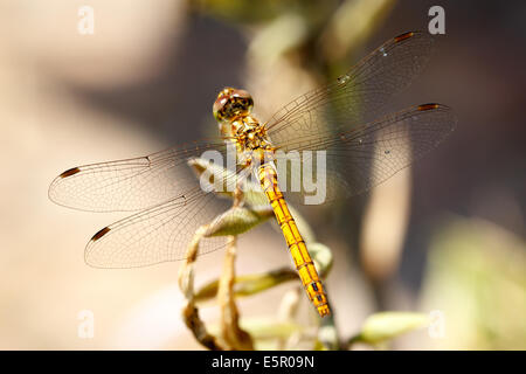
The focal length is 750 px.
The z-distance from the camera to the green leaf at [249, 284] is 111 millimeters.
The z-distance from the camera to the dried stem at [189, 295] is 104 millimeters.
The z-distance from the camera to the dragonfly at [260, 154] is 122 millimeters.
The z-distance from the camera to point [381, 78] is 121 millimeters.
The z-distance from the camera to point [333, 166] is 118 millimeters.
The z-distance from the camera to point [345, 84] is 119 millimeters.
